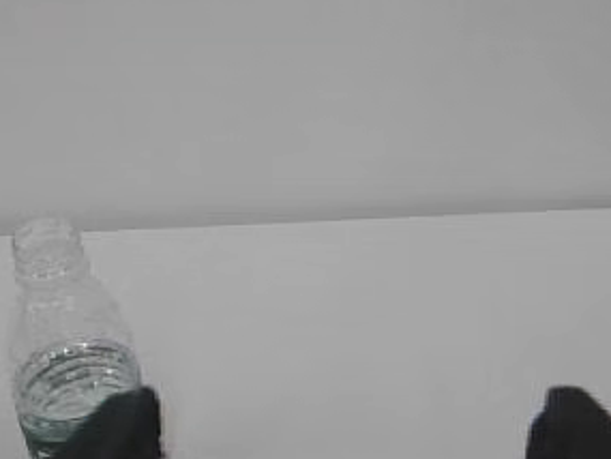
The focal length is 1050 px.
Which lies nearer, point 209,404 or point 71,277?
point 71,277

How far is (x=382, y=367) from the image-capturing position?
2.093 feet

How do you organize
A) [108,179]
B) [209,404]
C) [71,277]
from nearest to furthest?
[71,277]
[209,404]
[108,179]

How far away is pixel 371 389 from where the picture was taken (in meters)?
0.62

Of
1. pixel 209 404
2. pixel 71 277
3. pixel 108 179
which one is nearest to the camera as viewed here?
pixel 71 277

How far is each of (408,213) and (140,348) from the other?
232 mm

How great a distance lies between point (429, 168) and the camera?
76.2 centimetres

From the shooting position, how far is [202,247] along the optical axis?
760 mm

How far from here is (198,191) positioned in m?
0.78

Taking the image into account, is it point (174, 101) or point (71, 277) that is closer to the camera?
point (71, 277)

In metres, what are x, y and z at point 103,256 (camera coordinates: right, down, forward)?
(-0.144, 0.019, 0.757)

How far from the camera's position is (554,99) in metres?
0.72

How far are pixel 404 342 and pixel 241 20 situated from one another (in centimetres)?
23.7

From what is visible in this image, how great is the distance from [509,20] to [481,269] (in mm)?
168

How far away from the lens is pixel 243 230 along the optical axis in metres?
0.78

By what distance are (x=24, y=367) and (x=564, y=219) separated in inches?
16.64

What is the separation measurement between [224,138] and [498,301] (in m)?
0.23

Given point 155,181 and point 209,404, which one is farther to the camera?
point 155,181

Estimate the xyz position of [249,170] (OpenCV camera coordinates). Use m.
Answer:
(-0.041, -0.043, 0.769)

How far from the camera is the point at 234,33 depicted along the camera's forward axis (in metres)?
0.70

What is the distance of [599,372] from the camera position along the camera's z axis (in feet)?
2.04

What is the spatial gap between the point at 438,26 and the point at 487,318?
195 millimetres

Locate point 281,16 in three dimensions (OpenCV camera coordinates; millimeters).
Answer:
(-16, -141, 692)
